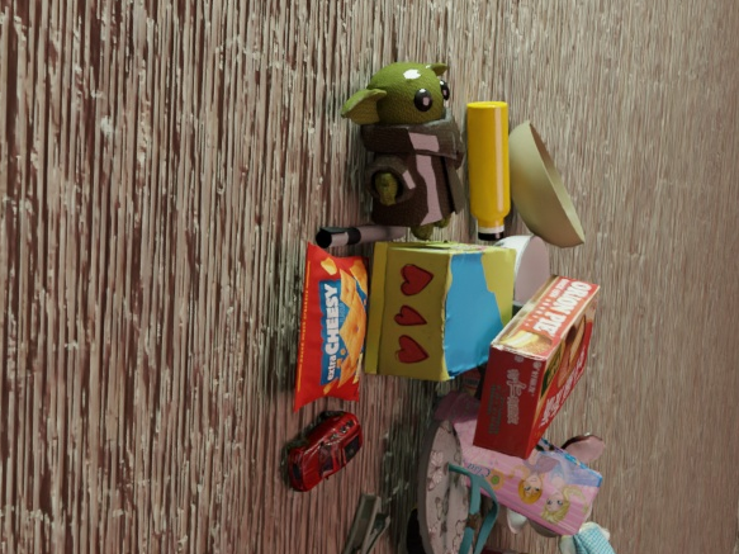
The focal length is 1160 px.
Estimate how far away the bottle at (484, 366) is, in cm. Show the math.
Edge pixels: (517, 302), (474, 395)
Real span ≈ 10.7 cm
Span in the image = √((517 - 474)² + (395 - 302)²) = 102 px
Distance from the camera = focal length · real span / span in the image = 1160 · 10.7 / 102 = 121.7 cm
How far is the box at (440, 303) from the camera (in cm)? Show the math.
Edge pixels: (368, 311), (513, 311)
Real span ≈ 13.8 cm
Span in the image = 513 - 368 = 145 px
Distance from the camera = focal length · real span / span in the image = 1160 · 13.8 / 145 = 110.4 cm
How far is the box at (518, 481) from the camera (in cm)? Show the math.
Edge pixels: (435, 417), (591, 509)
Real span ≈ 19.5 cm
Span in the image = √((591 - 435)² + (509 - 417)²) = 181 px
Distance from the camera = focal length · real span / span in the image = 1160 · 19.5 / 181 = 125.0 cm
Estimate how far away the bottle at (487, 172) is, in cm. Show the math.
Edge pixels: (485, 101), (490, 243)
Real span ≈ 15.1 cm
Span in the image = √((490 - 485)² + (243 - 101)²) = 142 px
Distance from the camera = focal length · real span / span in the image = 1160 · 15.1 / 142 = 123.4 cm
